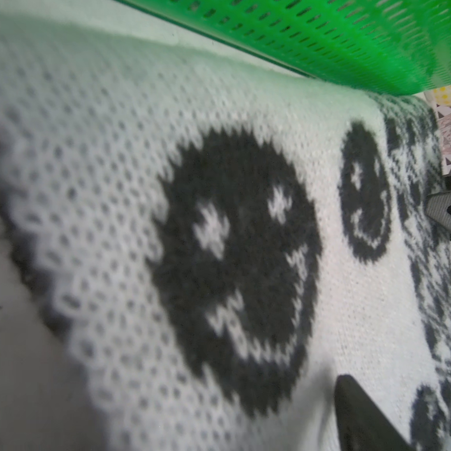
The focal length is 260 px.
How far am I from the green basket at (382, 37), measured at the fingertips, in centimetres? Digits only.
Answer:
15.9
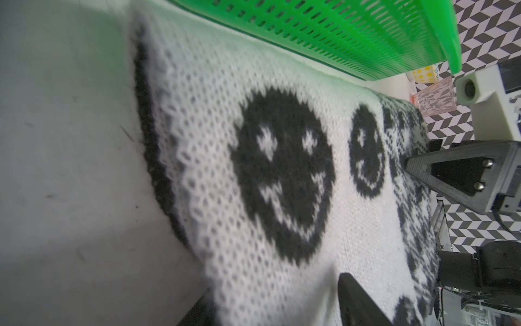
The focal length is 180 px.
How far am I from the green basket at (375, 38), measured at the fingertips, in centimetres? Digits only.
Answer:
18.2
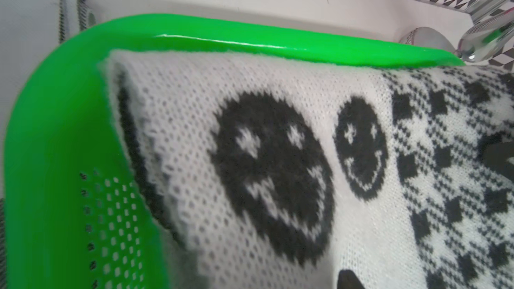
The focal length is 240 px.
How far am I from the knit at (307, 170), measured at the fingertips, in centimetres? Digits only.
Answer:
4.1
